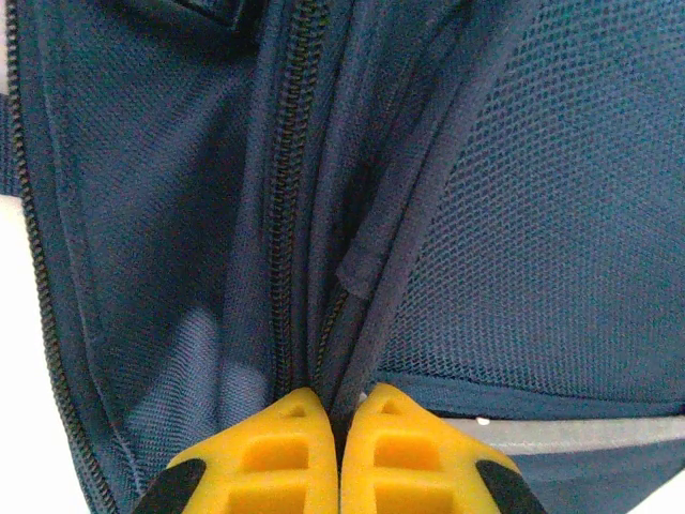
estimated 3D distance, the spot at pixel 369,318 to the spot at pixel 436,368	3.1 centimeters
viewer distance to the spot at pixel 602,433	14.3 centimeters
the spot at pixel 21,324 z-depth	11.9 centimeters
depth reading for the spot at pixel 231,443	6.9 centimeters
